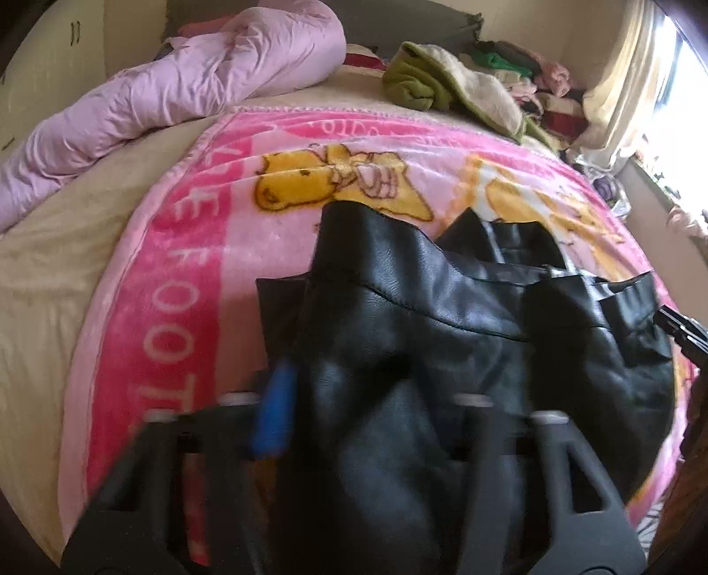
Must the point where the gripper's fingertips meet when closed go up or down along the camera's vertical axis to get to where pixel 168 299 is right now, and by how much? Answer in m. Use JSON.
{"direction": "up", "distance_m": 0.021}

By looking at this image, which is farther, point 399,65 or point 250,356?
point 399,65

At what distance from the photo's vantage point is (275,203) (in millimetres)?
265

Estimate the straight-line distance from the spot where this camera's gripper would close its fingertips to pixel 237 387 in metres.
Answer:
0.082

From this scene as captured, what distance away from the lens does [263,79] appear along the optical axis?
505 mm

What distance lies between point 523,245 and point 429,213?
0.379 feet

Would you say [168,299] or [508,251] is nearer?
[168,299]

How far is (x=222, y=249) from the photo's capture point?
0.216 meters

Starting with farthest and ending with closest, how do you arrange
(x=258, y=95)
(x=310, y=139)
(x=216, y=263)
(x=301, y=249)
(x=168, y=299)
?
(x=258, y=95)
(x=310, y=139)
(x=301, y=249)
(x=216, y=263)
(x=168, y=299)

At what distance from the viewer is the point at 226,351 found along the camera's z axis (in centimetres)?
16.4

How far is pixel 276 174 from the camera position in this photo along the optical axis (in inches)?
10.93

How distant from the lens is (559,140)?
3.953 feet

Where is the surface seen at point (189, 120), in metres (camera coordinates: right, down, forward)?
(-0.365, -0.358, 0.447)

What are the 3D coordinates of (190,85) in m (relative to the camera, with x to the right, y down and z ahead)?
(-0.339, -0.410, 0.380)

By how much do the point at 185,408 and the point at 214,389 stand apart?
25 millimetres

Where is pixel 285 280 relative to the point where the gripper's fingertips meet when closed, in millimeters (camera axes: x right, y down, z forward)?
(-43, -36, 42)

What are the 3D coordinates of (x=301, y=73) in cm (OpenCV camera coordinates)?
(-14.5, -58.4, 59.1)

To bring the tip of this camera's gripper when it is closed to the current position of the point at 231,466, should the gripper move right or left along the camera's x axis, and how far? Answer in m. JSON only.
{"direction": "left", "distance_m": 0.029}

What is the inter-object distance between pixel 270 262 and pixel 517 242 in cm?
25.4

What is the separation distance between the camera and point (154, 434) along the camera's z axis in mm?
55

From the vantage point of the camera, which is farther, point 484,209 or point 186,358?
point 484,209

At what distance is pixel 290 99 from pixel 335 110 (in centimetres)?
19.5

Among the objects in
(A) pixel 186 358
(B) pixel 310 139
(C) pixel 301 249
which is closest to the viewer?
(A) pixel 186 358

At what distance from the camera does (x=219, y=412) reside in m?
0.071

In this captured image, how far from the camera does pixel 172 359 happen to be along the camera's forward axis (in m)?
0.151

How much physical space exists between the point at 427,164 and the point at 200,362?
0.378 meters

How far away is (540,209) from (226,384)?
0.492 meters
